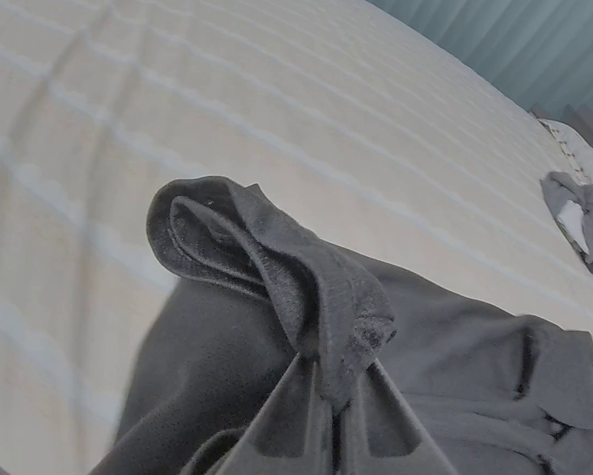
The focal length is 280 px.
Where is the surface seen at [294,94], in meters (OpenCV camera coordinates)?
(-0.006, -0.165, 0.299)

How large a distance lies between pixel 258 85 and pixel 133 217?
8.01 inches

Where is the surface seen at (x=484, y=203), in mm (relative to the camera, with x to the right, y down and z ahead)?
(257, -42, 330)

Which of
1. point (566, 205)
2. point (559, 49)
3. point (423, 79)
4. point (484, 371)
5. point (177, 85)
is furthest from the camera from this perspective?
point (559, 49)

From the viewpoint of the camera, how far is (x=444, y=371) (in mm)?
174

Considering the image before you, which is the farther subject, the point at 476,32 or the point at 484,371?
the point at 476,32

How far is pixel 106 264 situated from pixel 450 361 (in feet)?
0.767

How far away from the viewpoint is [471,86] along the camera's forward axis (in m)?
0.713

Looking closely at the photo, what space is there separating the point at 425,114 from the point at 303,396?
469 mm

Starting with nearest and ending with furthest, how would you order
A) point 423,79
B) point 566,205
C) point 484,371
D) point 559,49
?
point 484,371 → point 566,205 → point 423,79 → point 559,49

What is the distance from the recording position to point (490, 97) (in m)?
0.752

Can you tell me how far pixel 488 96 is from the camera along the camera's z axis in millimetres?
732

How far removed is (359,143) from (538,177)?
545 millimetres

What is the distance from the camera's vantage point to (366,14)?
0.698m

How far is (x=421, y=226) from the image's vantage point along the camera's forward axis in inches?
10.18

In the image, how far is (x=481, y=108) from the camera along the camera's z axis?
1.983 ft

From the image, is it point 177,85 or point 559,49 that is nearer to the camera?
point 177,85

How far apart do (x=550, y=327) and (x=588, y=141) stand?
1.675 m

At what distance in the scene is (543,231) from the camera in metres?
0.368

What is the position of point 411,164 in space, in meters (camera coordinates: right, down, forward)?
(0.137, -0.086, 0.310)

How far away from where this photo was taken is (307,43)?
15.46 inches

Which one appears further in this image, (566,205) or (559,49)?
(559,49)

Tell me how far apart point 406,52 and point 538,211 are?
52.3 centimetres
